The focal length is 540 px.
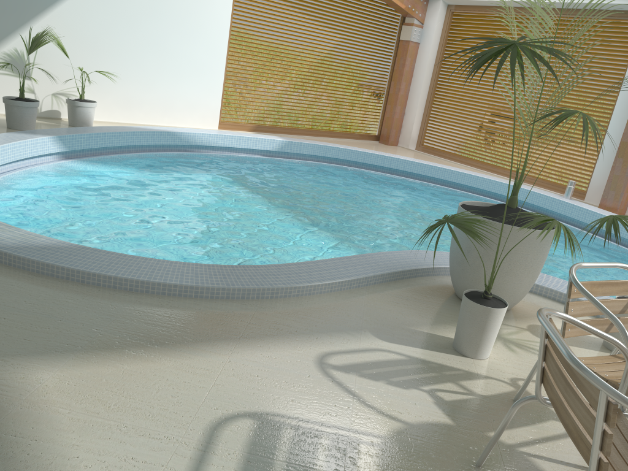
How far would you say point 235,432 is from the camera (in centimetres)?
211

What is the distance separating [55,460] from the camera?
1.82m

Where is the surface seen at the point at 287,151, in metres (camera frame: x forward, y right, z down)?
(9.53, -0.46, -1.47)

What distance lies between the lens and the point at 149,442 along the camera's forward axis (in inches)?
77.9

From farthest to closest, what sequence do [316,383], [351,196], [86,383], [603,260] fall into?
[351,196]
[603,260]
[316,383]
[86,383]

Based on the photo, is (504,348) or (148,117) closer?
(504,348)

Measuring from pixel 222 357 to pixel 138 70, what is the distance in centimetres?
707

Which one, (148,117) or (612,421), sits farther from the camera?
(148,117)

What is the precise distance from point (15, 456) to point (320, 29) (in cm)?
1024

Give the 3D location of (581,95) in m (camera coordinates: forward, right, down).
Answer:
(9.32, 4.58, -2.40)

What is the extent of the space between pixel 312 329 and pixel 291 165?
6.29 metres

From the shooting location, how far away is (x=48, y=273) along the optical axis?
3109 mm

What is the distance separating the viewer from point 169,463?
1.89 metres

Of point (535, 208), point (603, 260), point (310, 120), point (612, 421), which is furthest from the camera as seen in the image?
point (310, 120)

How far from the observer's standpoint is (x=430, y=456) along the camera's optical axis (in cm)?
217

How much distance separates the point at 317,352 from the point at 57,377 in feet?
3.97

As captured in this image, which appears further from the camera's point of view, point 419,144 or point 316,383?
point 419,144

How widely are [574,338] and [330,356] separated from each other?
1.78 m

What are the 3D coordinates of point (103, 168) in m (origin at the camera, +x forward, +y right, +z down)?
(6.74, -2.61, -0.82)

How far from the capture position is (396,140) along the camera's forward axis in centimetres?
1199

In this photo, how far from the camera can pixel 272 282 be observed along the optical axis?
11.1ft

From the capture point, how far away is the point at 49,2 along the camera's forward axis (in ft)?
24.5

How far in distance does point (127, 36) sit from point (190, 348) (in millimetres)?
6993
